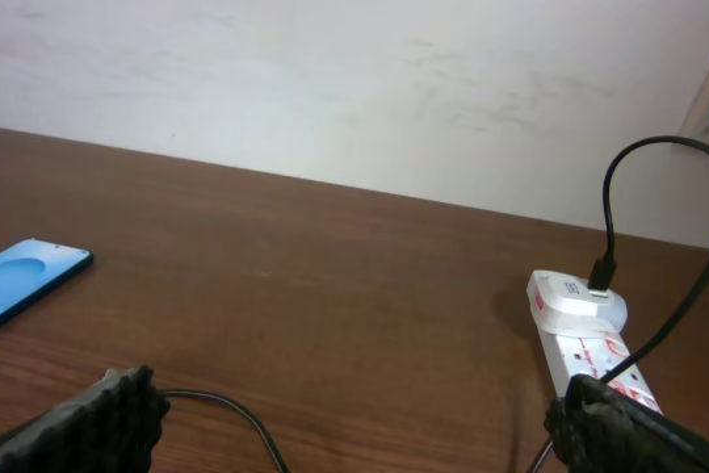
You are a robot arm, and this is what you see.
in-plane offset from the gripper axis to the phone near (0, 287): 29.6 centimetres to the left, 11.0 centimetres down
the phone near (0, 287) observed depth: 34.3 centimetres
